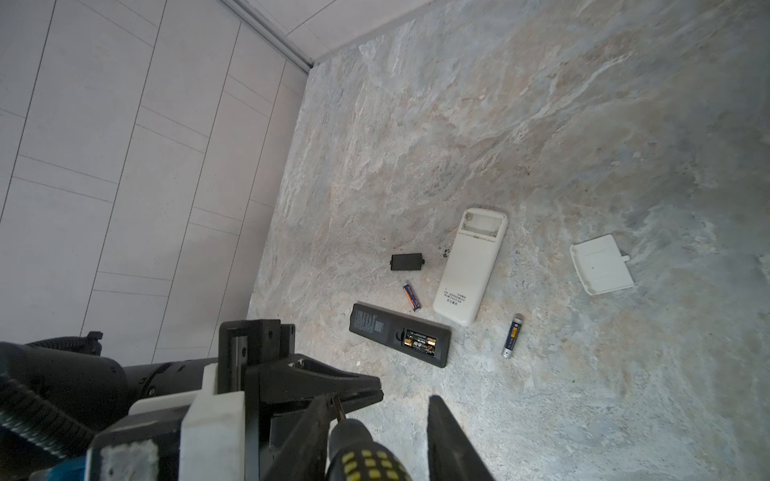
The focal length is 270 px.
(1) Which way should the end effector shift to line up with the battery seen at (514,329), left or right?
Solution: right
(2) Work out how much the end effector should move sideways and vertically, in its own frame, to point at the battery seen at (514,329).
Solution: right 15.9 cm, down 10.8 cm
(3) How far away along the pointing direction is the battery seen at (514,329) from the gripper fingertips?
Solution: 16.6 cm
